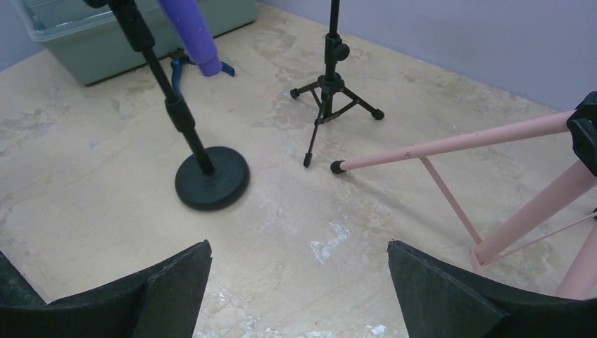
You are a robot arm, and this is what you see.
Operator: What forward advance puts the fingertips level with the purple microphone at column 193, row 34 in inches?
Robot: 8.9 inches
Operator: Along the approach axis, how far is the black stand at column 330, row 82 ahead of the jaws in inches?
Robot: 13.0 inches
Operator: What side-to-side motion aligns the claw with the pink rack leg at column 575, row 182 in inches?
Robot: Right by 7.6 inches
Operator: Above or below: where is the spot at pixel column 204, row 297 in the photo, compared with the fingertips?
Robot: Below
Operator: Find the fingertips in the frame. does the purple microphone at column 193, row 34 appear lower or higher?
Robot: Higher
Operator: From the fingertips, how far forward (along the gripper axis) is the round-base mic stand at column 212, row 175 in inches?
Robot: 9.7 inches
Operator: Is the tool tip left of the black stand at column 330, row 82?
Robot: Yes
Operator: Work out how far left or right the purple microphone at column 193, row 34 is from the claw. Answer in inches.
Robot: Left by 4.0 inches
